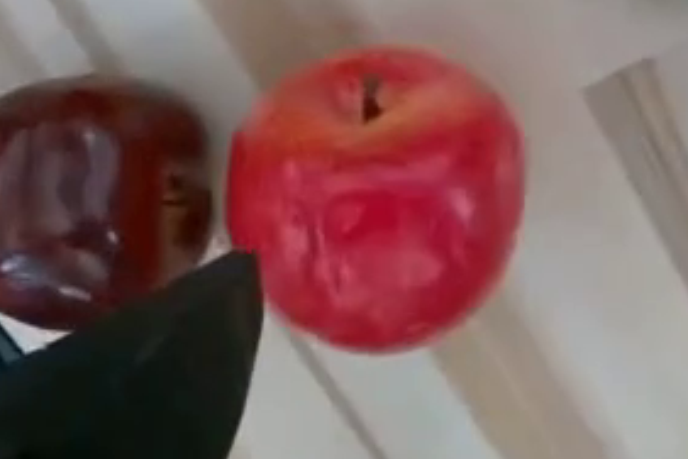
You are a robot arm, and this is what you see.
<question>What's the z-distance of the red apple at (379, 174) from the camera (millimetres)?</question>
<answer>It's roughly 184 mm from the lens.</answer>
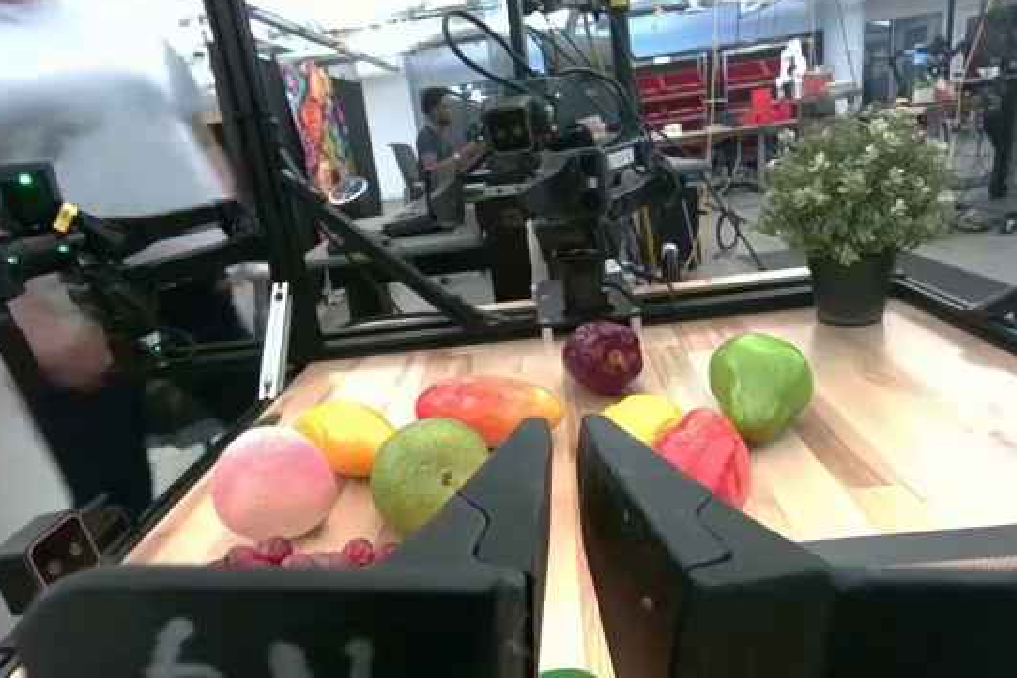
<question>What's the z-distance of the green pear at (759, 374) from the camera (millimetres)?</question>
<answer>It's roughly 472 mm from the lens.</answer>
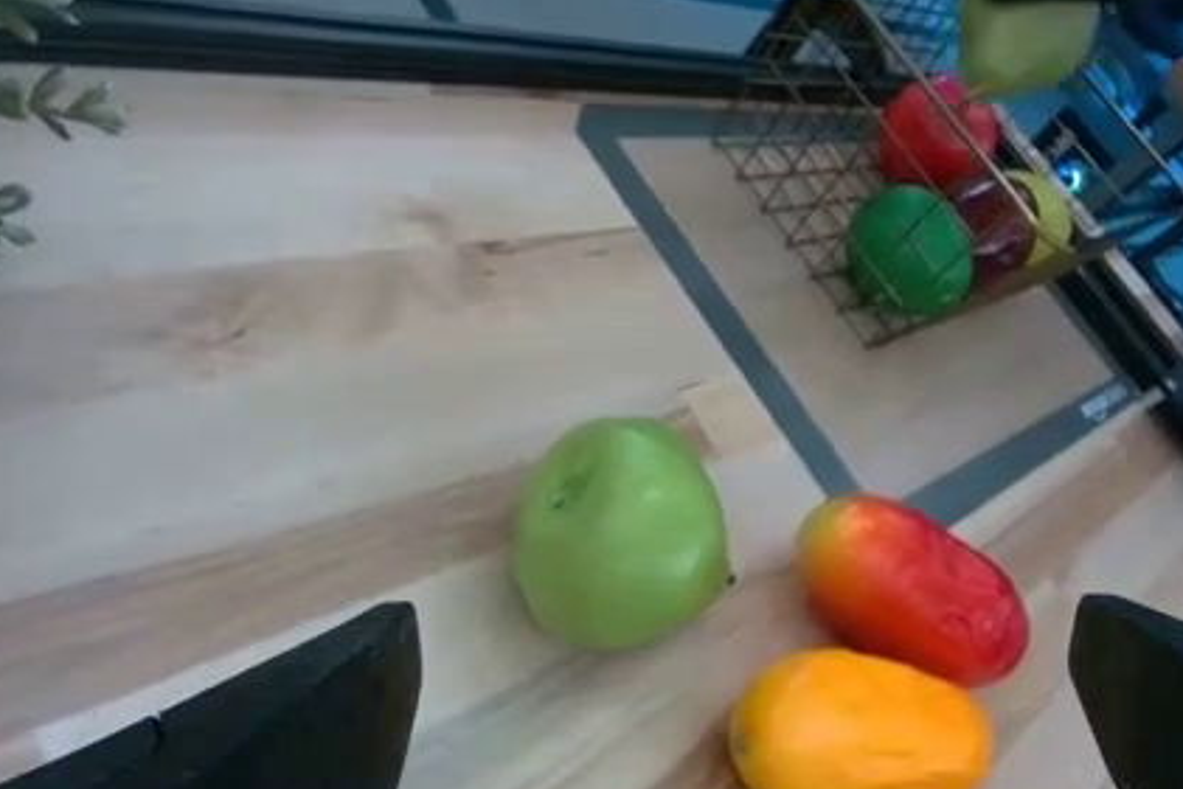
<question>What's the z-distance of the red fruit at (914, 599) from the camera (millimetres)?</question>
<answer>It's roughly 353 mm from the lens.</answer>
